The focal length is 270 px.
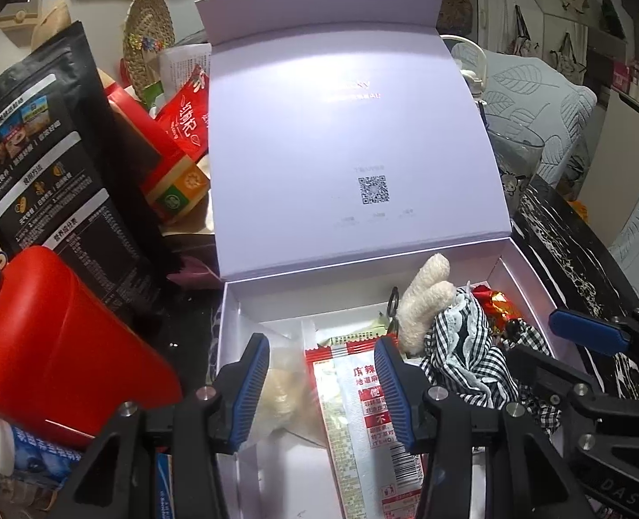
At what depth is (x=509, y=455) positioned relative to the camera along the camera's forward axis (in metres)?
0.044

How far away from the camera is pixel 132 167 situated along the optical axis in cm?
15.6

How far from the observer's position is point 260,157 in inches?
7.07

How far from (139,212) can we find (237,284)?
0.327 feet

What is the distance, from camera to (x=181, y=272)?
0.225 m

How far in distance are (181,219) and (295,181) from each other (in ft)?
0.320

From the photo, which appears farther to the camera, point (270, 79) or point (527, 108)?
point (527, 108)

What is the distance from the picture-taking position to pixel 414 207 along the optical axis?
0.583ft

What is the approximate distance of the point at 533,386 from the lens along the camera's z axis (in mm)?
89

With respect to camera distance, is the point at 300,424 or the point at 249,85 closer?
the point at 300,424

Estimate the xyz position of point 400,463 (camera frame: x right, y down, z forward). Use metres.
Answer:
(0.047, 0.118, 0.121)

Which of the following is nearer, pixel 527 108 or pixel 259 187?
pixel 259 187

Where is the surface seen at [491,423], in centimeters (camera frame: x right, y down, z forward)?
(5.3, 5.0, 6.0)

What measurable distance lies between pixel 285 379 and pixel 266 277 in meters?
0.067

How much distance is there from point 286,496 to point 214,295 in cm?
18.4

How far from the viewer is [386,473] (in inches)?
4.67

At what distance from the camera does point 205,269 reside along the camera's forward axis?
0.726 ft
